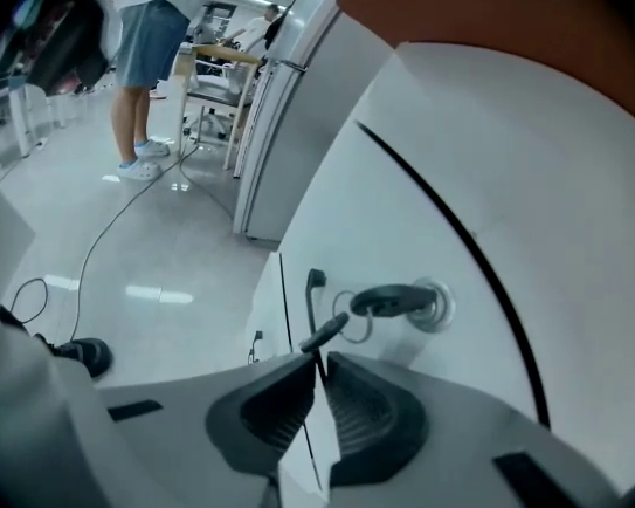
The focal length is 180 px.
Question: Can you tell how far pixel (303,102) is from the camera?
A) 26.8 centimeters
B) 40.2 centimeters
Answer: B

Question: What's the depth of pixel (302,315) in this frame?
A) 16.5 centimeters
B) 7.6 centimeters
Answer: A

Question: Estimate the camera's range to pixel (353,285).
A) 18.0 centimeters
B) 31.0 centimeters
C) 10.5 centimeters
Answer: C

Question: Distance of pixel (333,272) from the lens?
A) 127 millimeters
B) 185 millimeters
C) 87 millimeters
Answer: A

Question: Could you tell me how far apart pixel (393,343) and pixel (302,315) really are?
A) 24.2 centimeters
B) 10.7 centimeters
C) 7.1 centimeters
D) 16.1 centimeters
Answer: B

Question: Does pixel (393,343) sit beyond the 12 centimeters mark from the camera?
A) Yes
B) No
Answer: B

